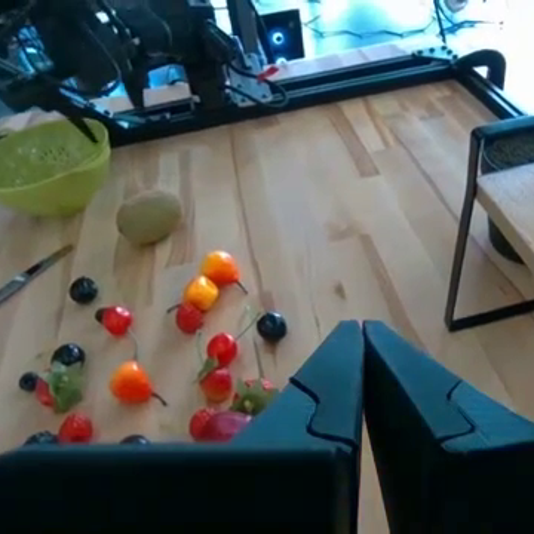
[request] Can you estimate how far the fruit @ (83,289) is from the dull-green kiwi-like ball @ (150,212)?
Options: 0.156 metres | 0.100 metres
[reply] 0.100 metres
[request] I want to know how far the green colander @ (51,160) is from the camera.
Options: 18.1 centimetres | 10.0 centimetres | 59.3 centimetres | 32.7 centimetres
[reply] 59.3 centimetres
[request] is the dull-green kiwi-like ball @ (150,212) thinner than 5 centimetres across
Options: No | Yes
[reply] No
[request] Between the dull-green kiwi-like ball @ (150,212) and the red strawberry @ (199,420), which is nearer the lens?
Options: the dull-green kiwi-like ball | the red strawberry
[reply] the red strawberry
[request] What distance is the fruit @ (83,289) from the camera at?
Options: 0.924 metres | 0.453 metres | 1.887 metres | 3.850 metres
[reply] 0.453 metres
